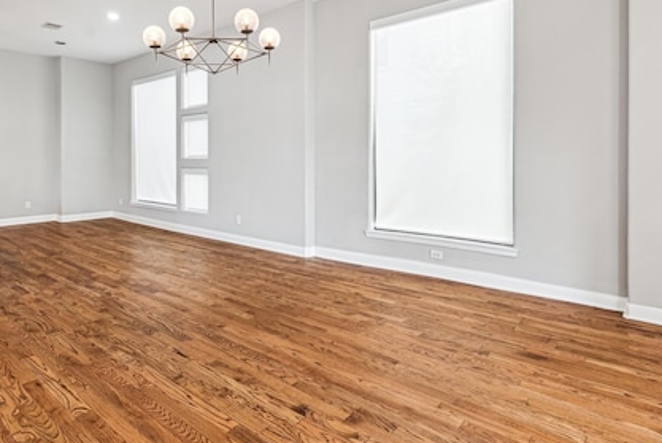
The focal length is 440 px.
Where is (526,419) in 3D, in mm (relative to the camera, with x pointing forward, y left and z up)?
(2281, -889, -913)

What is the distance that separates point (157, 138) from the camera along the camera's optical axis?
7646mm

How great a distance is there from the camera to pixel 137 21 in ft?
19.0

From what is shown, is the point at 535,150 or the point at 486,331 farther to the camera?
the point at 535,150

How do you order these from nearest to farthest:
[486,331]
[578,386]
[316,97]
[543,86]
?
[578,386]
[486,331]
[543,86]
[316,97]

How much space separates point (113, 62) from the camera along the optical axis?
27.1ft

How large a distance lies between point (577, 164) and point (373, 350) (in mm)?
2414

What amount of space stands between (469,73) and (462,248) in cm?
170

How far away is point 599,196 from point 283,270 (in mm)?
3013

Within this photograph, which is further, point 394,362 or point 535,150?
point 535,150

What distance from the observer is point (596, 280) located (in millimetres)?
3980

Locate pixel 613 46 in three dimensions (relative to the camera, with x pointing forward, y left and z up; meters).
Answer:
(3.69, -2.22, 1.41)

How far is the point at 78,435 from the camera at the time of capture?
1.89 m

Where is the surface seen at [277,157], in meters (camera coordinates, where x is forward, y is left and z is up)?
(5.75, 0.75, 0.86)

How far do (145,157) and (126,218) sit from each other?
1.38m

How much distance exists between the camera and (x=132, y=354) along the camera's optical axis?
2715 millimetres

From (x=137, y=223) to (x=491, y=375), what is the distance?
23.4 ft

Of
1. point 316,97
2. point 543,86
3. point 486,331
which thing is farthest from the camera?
point 316,97

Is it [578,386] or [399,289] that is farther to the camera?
[399,289]

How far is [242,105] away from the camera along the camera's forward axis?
20.0 feet

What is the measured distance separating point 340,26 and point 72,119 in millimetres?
5906

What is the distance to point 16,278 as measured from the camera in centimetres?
425

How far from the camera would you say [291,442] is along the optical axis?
1.97 metres
